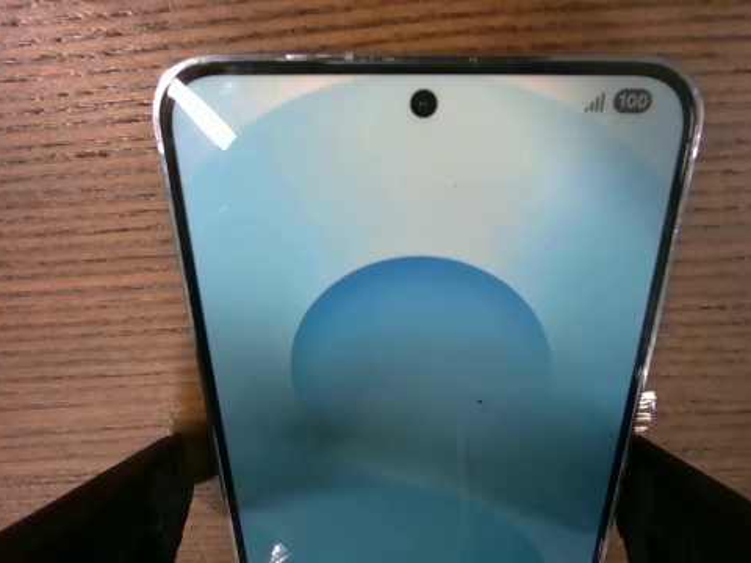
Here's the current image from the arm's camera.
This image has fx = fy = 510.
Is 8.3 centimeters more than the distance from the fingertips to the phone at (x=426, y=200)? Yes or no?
Yes
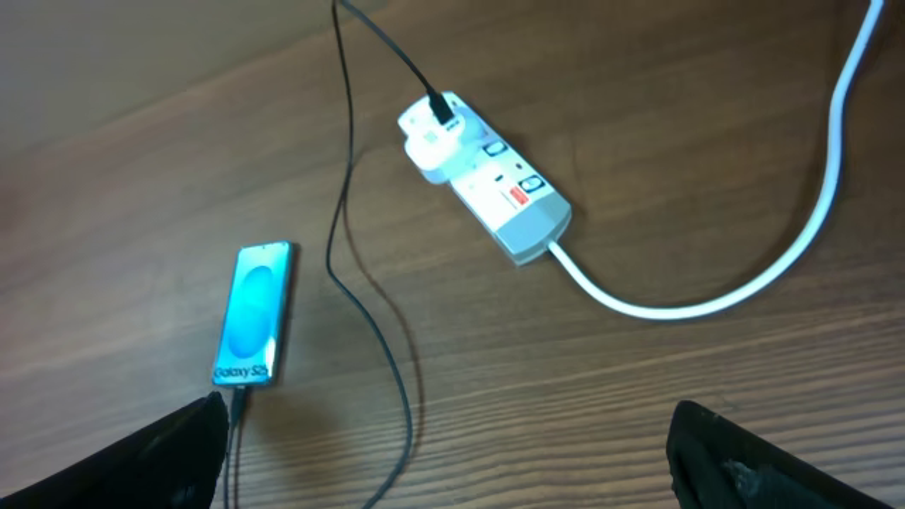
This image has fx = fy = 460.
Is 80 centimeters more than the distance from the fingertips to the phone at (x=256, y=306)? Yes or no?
Yes
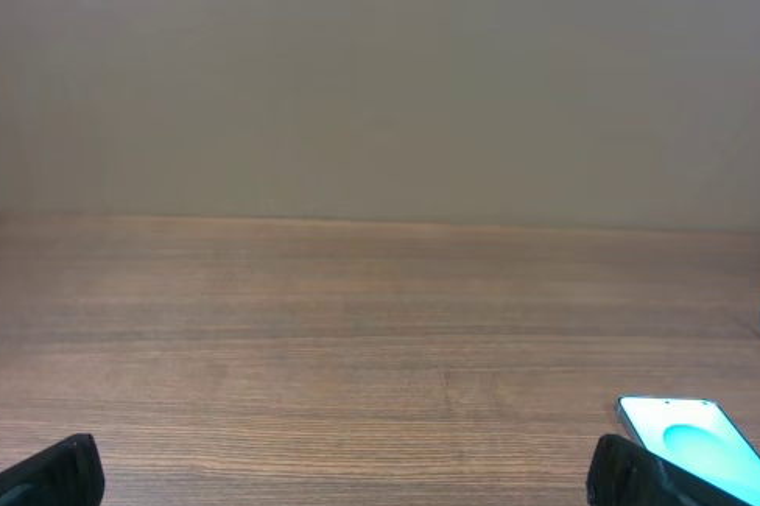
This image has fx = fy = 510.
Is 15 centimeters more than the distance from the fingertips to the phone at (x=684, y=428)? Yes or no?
No
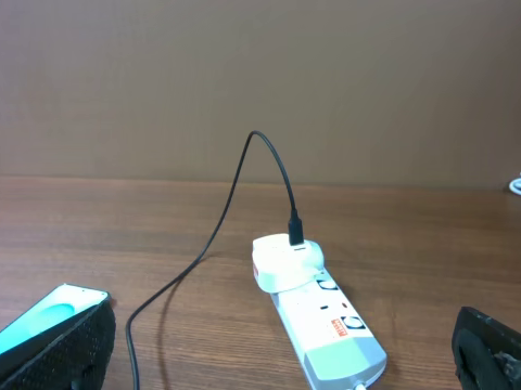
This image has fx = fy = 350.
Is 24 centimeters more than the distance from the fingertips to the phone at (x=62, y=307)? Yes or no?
No
